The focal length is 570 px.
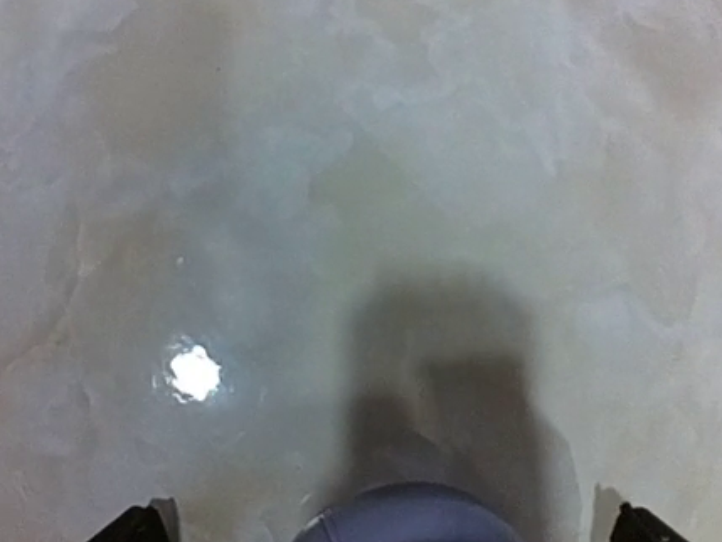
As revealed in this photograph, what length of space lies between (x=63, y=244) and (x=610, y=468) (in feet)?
0.407

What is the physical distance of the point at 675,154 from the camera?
0.410 ft

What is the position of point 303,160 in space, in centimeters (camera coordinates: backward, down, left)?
(-11.6, -2.3, 1.2)

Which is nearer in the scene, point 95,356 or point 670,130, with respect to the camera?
point 95,356

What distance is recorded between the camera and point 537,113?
0.123 meters

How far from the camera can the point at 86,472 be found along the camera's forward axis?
0.101 metres

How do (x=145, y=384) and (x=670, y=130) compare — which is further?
(x=670, y=130)

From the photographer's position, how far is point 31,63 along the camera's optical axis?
0.115 metres

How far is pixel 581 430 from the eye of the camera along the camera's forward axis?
111 millimetres

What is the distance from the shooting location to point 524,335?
113mm

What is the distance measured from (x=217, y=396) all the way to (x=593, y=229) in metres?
0.086

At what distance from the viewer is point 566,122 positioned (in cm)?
12.3

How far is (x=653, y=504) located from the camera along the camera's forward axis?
0.109 meters

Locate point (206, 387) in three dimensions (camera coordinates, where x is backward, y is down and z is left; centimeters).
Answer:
(-10.6, 2.2, 3.0)

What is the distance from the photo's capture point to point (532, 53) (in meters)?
0.126

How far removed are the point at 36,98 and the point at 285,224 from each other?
6.7 cm

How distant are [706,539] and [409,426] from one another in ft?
0.257

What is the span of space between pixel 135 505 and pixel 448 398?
6.6 centimetres

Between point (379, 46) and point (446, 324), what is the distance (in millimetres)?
63

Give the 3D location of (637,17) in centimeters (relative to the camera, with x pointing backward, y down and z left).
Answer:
(-13.2, -6.8, -7.4)
